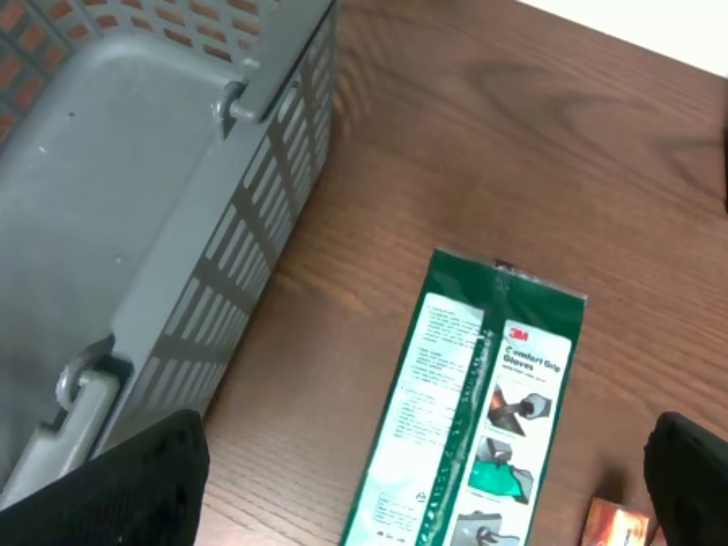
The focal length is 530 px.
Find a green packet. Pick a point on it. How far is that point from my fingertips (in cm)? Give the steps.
Where the fingertips would meet: pixel (417, 440), depth: about 9.5 cm
Green packet: pixel (454, 478), depth: about 40.3 cm
Forward = object depth - fingertip depth = 40.3 - 9.5 = 30.8 cm
Right of the fingertips: about 2.5 cm
Down from the fingertips: about 13.8 cm
Total distance = sqrt(forward^2 + right^2 + down^2) = sqrt(30.8^2 + 2.5^2 + 13.8^2) = 33.8 cm
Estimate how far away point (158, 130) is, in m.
0.44
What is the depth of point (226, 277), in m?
0.27
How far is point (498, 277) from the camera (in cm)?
45.6
